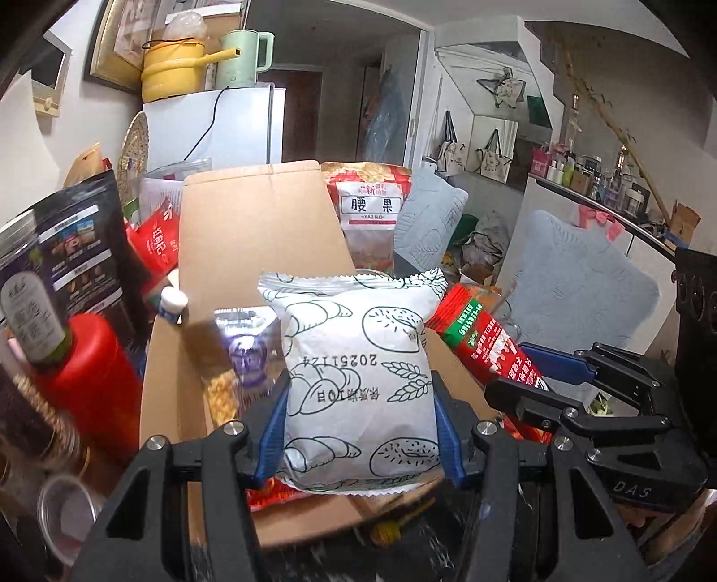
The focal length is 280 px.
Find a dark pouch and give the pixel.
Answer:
[90, 251]

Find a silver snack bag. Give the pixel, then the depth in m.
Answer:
(242, 358), 0.235 m

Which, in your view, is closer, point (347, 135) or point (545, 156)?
point (545, 156)

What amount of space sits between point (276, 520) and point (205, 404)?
16.3 centimetres

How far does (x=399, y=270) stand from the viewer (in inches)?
24.58

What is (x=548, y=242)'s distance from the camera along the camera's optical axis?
1.976ft

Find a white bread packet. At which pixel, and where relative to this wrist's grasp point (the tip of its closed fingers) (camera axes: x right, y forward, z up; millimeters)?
(359, 372), offset (1, -36, 10)

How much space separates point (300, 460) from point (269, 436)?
0.73 inches

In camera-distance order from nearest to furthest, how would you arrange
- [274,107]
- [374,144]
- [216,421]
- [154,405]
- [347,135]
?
1. [154,405]
2. [216,421]
3. [274,107]
4. [374,144]
5. [347,135]

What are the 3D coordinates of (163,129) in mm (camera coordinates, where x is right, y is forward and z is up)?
(-629, 593, 565)

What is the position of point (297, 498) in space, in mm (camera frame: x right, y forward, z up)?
(-53, 198, -175)

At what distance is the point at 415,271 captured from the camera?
24.79 inches

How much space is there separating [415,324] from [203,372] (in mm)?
302

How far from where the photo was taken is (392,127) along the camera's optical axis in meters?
1.812

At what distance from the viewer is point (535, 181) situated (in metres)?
1.340

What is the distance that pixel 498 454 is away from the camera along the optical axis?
0.205 feet

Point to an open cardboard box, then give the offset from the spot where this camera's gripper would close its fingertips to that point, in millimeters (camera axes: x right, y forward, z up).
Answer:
[251, 233], offset (-139, 208, 127)

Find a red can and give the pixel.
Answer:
[90, 385]

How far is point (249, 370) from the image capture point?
0.234 m

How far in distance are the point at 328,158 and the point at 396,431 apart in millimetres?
3703

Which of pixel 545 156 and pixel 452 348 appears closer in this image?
pixel 452 348

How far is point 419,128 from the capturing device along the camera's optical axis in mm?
1650
